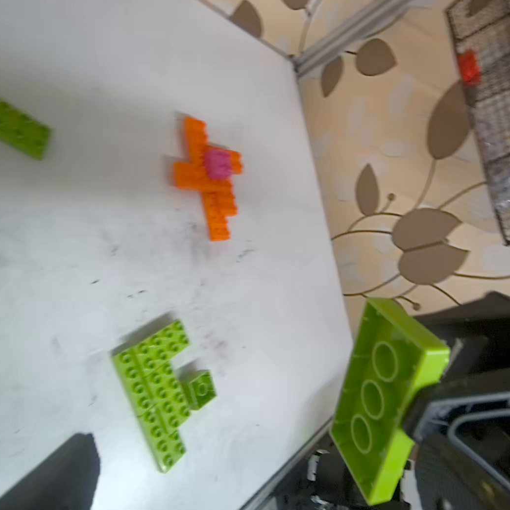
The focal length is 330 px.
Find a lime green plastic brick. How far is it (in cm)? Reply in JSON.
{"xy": [398, 356], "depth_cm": 11.4}
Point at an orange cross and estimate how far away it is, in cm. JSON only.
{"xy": [192, 179], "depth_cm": 42.6}
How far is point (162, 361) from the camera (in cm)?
34.6
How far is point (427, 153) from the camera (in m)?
0.677
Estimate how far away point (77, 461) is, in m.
0.085
